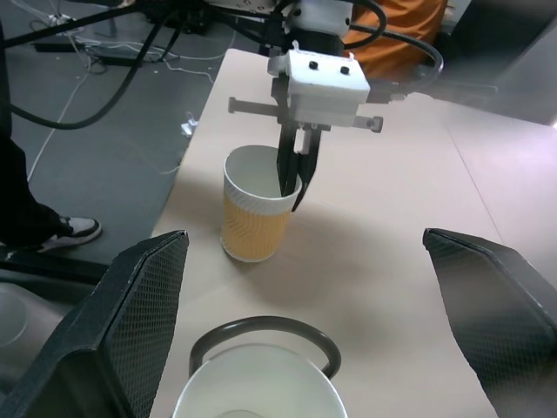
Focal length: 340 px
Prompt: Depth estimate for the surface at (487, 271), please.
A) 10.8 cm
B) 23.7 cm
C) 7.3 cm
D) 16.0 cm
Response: C)

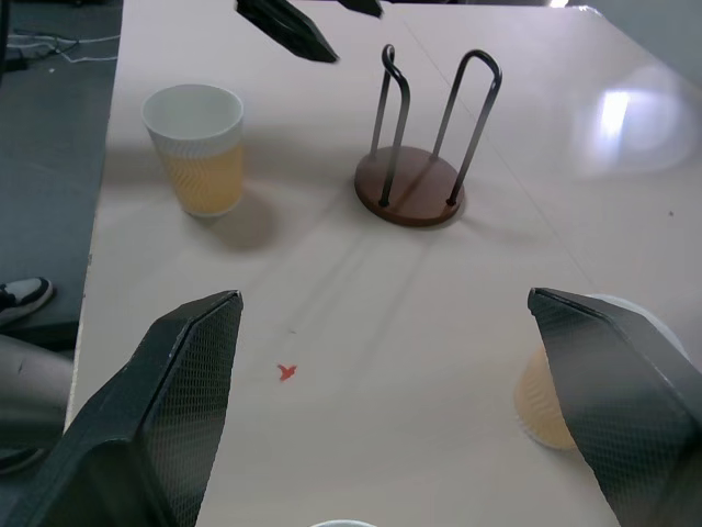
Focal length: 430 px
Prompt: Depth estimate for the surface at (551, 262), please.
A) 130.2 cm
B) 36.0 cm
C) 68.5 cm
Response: B)

